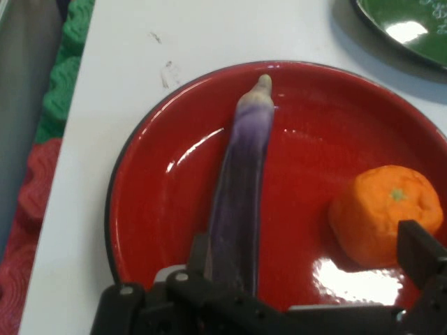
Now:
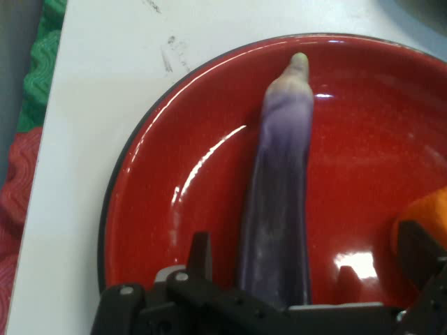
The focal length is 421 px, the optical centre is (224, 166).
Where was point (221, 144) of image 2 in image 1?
[202, 142]
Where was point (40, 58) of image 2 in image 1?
[58, 81]
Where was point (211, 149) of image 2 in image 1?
[193, 145]
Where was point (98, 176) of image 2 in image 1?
[106, 164]
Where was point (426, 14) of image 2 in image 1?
[374, 48]
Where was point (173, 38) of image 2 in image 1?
[170, 62]
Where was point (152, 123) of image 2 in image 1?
[149, 122]
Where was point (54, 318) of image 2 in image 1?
[68, 266]
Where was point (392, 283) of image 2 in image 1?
[329, 249]
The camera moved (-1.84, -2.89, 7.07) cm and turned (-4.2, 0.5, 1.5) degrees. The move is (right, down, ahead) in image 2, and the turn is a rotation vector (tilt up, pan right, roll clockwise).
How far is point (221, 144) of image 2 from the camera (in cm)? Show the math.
In image 1: (202, 142)
Lens distortion: small
With the camera's turn undone = (202, 142) rotated by (4.2, -0.5, -1.5) degrees = (197, 111)
Shift in y = 111 - 144 = -33 px
Pixels from centre = 111 - 166 = -55 px
Depth = (focal length × move down - pixels from centre × move ahead) / shift = (421 × (-2.89) - (-55) × 7.07) / (-33) = (-1216.69 - (-388.85)) / (-33) = -827.84 / (-33) = 25.1 cm
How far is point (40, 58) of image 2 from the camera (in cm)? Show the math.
In image 1: (58, 81)
Lens distortion: small
With the camera's turn undone = (58, 81) rotated by (4.2, -0.5, -1.5) degrees = (48, 53)
Shift in x = 48 - 40 = 8 px, too small to triangulate
Estimated depth ≈ 55.6 cm
